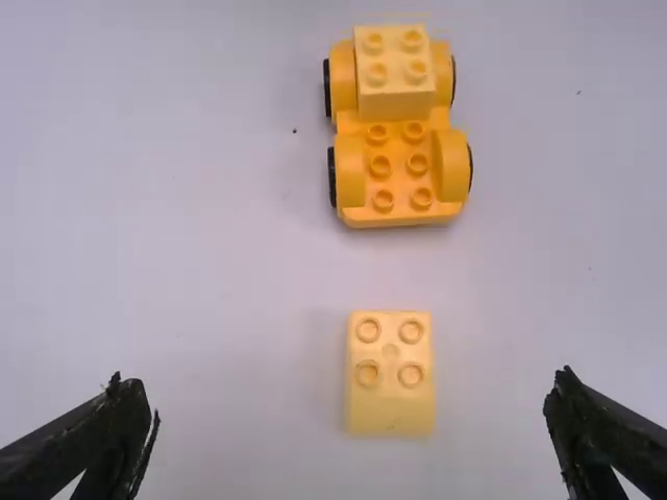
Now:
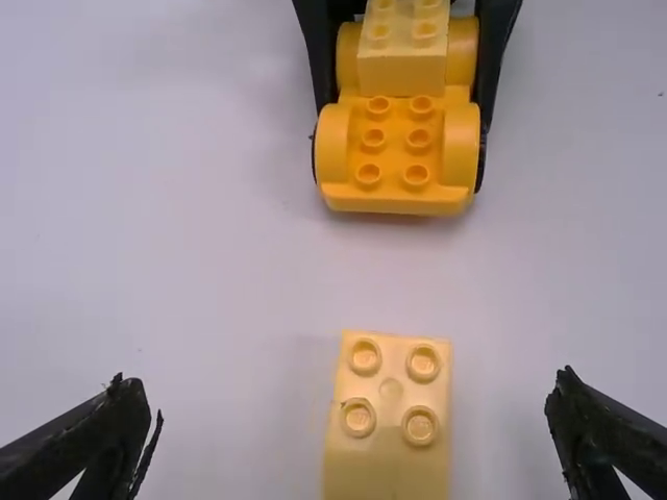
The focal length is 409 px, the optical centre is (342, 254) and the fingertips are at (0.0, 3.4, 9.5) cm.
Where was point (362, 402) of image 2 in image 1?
[370, 363]
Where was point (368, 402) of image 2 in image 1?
[374, 362]
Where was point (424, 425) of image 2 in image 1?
[415, 374]
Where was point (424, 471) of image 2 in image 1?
[416, 407]
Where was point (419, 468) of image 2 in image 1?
[412, 405]
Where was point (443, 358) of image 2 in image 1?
[426, 325]
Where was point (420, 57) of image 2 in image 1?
[415, 93]
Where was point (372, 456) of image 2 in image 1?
[379, 400]
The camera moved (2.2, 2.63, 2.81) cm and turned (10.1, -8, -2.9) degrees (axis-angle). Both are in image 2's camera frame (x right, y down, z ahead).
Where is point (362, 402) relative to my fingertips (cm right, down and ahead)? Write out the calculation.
Same point in image 1: (370, 363)
Lens distortion: small
Corrected for the turn = (370, 363) rotated by (-10.1, 8, 2.9) degrees = (424, 451)
Disparity in x = 424 - 362 = 62 px
Pixels from centre = 424 - 342 = 82 px
Depth = (focal length × move right - pixels from centre × move ahead) / disparity = (409 × 2.2 - 82 × 2.81) / 62 = (899.8 - 230.42) / 62 = 669.38 / 62 = 10.8 cm
Right of the camera = (x - centre x) × depth / focal length = (362 - 342) × 10.8 / 409 = 0.5 cm
Down from the camera = (y - centre y) × depth / focal length = (402 - 254) × 10.8 / 409 = 3.9 cm
From the fingertips = (right, down, depth) - fingertips = (0.5, 3.9, 10.8) - (0.0, 3.4, 9.5) = (0.5, 0.5, 1.3) cm
Between the fingers? maybe
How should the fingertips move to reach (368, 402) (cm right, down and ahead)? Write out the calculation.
Same point in image 1: (374, 362)
Lens distortion: small
Corrected for the turn = (374, 362) rotated by (-10.1, 8, 2.9) degrees = (429, 450)
Disparity in x = 429 - 368 = 61 px
Pixels from centre = 429 - 342 = 87 px
Depth = (focal length × move right - pixels from centre × move ahead) / disparity = (409 × 2.2 - 87 × 2.81) / 61 = (899.8 - 244.47) / 61 = 655.33 / 61 = 10.7 cm
Right of the camera = (x - centre x) × depth / focal length = (368 - 342) × 10.7 / 409 = 0.7 cm
Down from the camera = (y - centre y) × depth / focal length = (402 - 254) × 10.7 / 409 = 3.9 cm
From the fingertips = (right, down, depth) - fingertips = (0.7, 3.9, 10.7) - (0.0, 3.4, 9.5) = (0.7, 0.5, 1.2) cm
Between the fingers? maybe
